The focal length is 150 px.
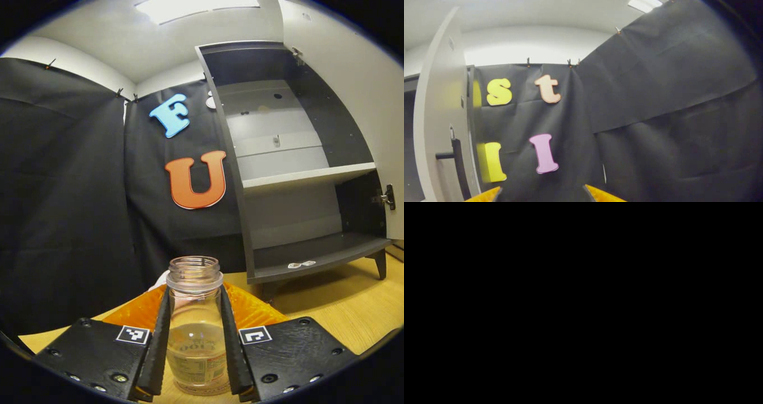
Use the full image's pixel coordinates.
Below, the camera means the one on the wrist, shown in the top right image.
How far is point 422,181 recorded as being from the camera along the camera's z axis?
60 millimetres

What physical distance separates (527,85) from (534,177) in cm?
76.5

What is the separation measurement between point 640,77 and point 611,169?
0.62m

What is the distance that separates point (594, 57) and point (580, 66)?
17.5cm

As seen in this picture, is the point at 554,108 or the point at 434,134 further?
the point at 554,108

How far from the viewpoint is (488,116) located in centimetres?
85.1

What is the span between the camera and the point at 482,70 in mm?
983

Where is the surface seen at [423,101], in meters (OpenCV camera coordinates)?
(-0.177, -0.014, 0.099)

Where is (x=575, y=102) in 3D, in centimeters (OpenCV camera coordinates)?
(-6.3, 1.0, 110.8)

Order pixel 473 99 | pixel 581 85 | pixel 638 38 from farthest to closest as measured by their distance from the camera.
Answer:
1. pixel 581 85
2. pixel 638 38
3. pixel 473 99

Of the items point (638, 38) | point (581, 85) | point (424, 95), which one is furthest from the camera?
point (581, 85)

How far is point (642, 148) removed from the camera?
2.330 feet

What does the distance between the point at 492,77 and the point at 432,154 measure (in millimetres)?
1079

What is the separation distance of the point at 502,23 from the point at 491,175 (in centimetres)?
221.5

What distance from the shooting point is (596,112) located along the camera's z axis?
1002 millimetres

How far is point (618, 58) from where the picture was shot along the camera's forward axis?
92.2cm

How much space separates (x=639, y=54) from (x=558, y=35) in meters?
1.33

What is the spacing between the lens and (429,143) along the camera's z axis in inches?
3.72

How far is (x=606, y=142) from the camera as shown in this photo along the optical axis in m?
0.90

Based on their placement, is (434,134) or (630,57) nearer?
(434,134)

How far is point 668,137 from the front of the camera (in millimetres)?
626

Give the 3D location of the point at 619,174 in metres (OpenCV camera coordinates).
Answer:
(0.242, 0.471, 0.776)

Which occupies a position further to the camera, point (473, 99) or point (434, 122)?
point (473, 99)
